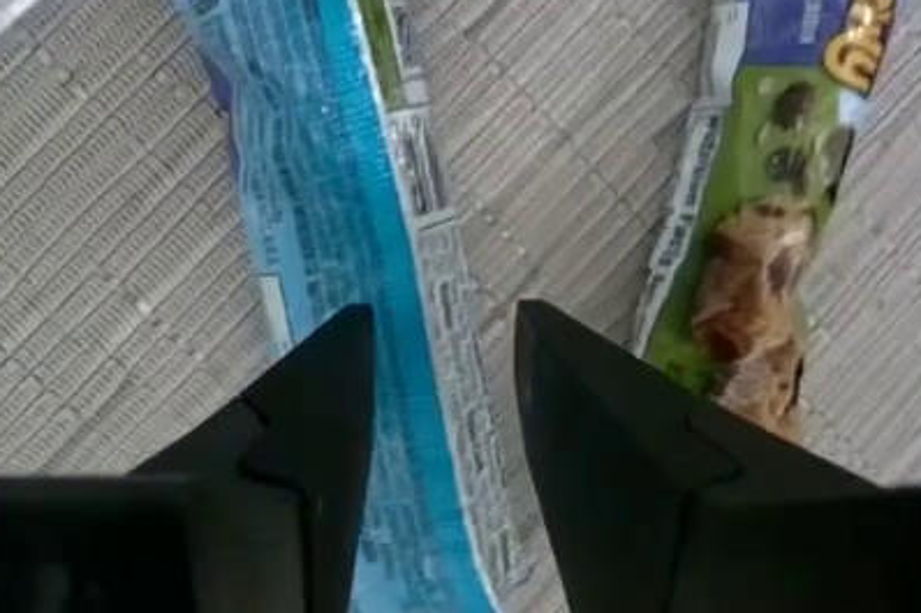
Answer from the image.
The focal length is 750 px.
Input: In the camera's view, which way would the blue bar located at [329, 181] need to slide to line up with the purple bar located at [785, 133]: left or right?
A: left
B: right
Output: B
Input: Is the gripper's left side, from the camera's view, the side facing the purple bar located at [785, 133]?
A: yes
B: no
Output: B
